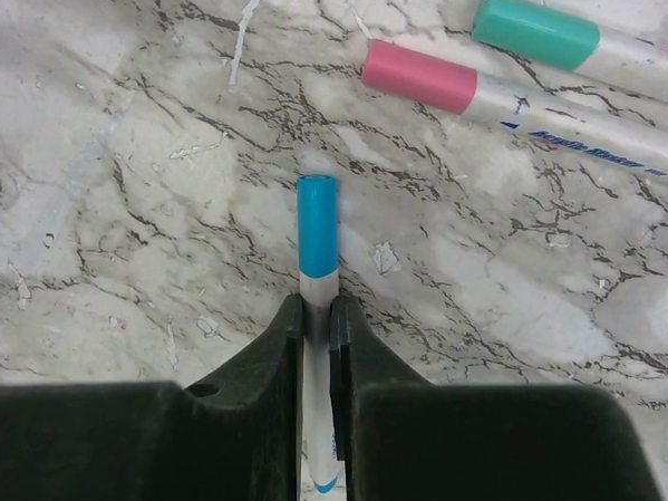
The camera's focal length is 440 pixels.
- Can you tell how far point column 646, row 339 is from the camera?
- 150 mm
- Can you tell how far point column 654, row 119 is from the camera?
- 125 mm
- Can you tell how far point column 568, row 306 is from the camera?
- 147 mm
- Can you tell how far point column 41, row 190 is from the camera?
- 145 mm
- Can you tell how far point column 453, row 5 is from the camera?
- 119 mm
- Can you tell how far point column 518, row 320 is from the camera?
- 150 mm
